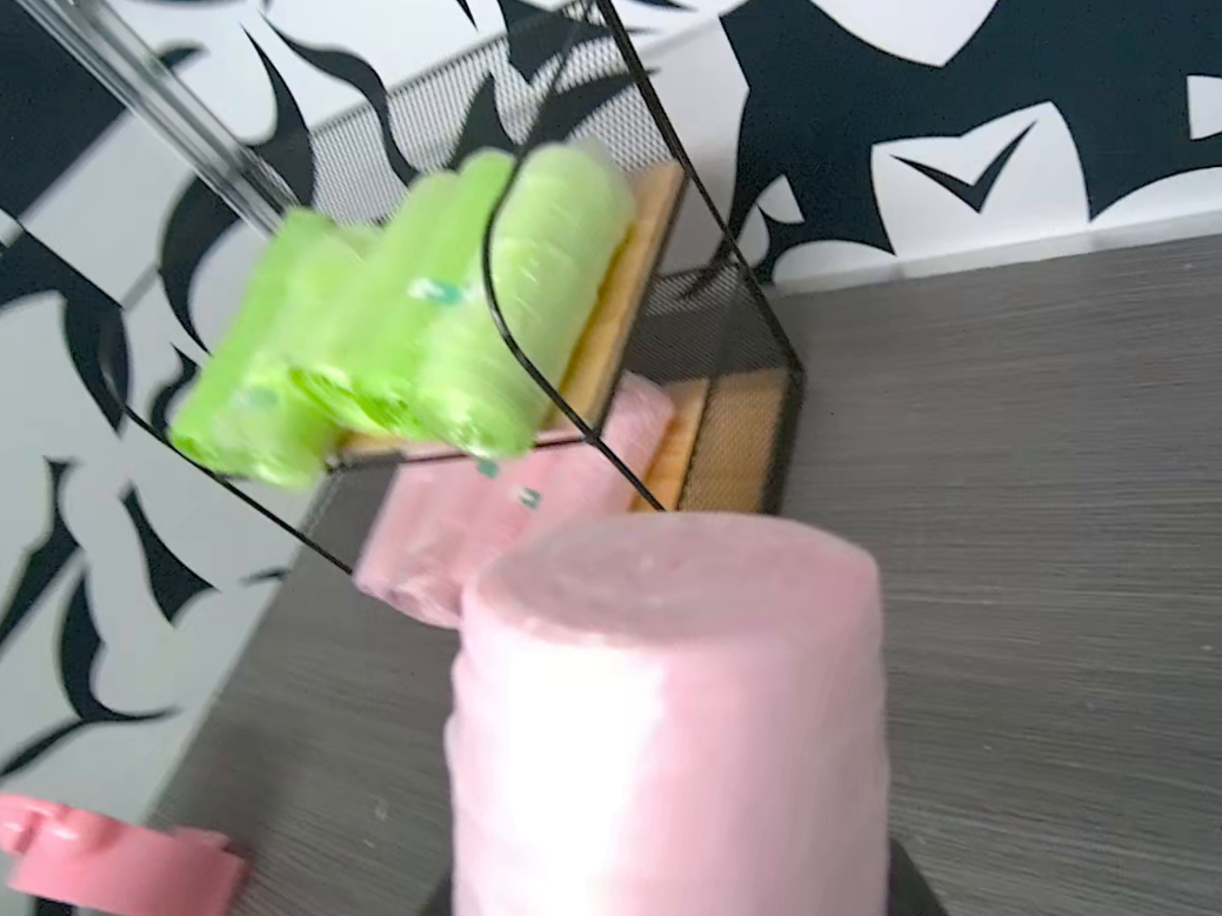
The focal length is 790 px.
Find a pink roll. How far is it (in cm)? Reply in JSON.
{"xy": [672, 689], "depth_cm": 6.2}
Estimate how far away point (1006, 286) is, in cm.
47.6
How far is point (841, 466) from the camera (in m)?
0.46
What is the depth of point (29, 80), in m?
0.60
